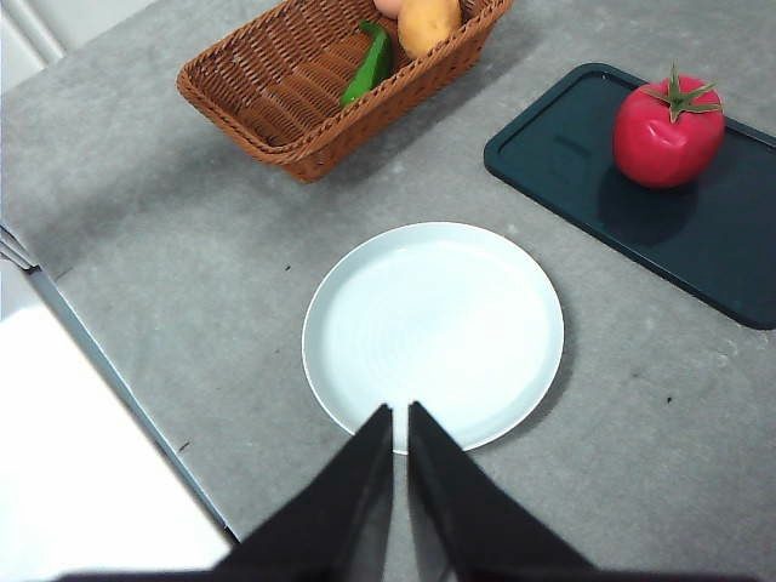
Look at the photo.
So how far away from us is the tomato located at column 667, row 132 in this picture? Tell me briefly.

Roughly 38.6 cm from the viewpoint.

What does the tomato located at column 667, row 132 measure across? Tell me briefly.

Just about 7.5 cm.

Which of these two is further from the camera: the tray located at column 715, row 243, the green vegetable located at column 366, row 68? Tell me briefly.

The green vegetable.

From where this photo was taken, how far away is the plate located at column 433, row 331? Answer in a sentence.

It's 40.3 cm away.

